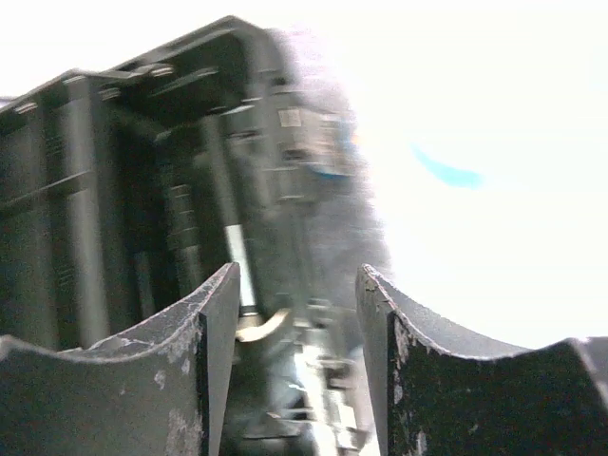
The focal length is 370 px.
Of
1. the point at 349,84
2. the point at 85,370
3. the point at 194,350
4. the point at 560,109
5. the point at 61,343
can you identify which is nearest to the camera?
the point at 85,370

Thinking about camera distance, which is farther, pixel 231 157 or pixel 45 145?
pixel 231 157

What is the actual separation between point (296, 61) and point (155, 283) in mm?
282

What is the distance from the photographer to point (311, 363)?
0.847ft

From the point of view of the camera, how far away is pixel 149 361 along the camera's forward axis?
0.198ft

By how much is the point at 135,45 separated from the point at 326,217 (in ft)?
0.935

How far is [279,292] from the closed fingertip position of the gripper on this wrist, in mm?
242

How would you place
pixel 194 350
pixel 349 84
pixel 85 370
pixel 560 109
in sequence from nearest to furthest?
pixel 85 370
pixel 194 350
pixel 560 109
pixel 349 84

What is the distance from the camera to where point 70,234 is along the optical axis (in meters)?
0.311

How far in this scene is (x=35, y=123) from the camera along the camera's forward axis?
31.3 centimetres

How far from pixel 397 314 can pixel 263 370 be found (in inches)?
12.73

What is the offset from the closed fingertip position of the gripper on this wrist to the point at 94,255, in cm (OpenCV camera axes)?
(-15.0, 0.1, 12.1)

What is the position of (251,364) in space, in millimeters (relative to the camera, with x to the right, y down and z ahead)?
(-53, 141, 388)

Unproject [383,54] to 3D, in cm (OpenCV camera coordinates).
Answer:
(8.2, -17.7, 37.4)

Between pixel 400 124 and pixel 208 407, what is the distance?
329mm

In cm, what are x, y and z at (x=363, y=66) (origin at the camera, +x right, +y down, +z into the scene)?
(6.3, -16.8, 38.0)

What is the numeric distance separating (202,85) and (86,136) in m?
0.130

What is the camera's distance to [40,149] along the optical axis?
0.309m

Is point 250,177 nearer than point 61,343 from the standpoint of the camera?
No

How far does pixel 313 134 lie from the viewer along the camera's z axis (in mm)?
326

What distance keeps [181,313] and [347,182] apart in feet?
0.977

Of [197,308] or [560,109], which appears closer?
[197,308]

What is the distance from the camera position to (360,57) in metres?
0.382

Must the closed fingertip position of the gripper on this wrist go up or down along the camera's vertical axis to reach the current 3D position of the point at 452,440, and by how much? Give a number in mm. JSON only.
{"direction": "down", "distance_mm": 17}

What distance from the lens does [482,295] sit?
324 millimetres

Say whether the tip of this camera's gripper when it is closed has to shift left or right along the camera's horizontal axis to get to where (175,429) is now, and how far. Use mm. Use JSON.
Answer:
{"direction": "left", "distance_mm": 22}

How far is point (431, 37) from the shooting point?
1.179ft
